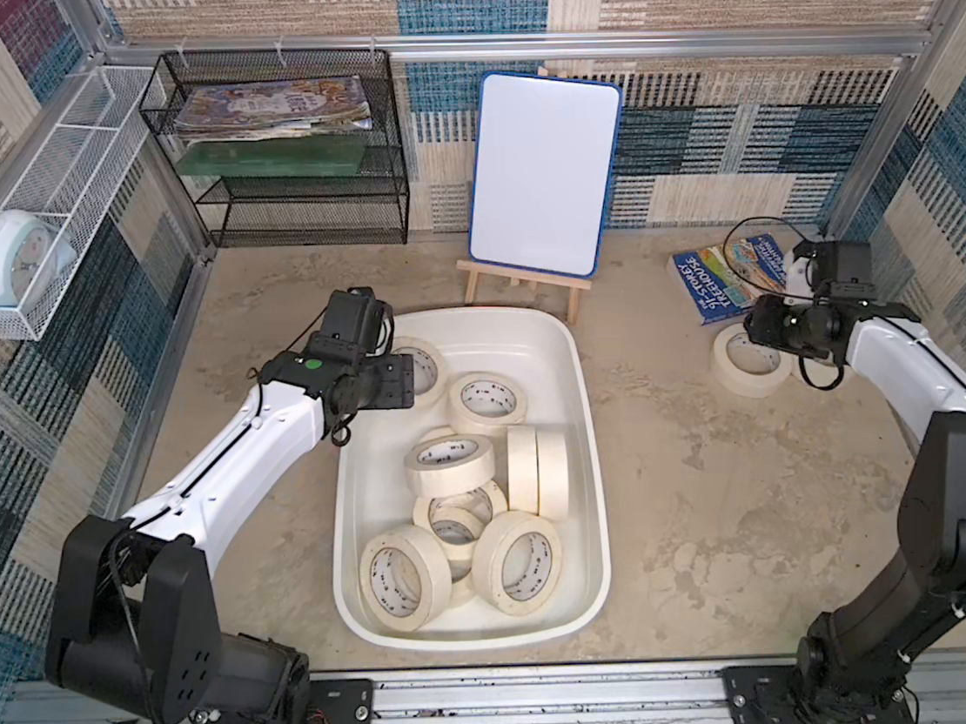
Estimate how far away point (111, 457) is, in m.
0.97
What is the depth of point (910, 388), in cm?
57.4
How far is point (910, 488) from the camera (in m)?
0.53
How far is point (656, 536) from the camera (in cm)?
87.9
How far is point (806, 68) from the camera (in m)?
1.03
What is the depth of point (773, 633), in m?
0.81
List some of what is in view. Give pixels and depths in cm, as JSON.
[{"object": "white board blue frame", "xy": [543, 161], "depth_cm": 101.3}, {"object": "flat tape roll", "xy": [451, 464], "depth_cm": 81.5}, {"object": "green book on shelf", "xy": [222, 154], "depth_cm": 101.2}, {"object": "tape roll", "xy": [460, 519], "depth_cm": 85.5}, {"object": "tape roll", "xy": [516, 559], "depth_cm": 84.8}, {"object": "tape roll", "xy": [402, 587], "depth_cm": 83.2}]
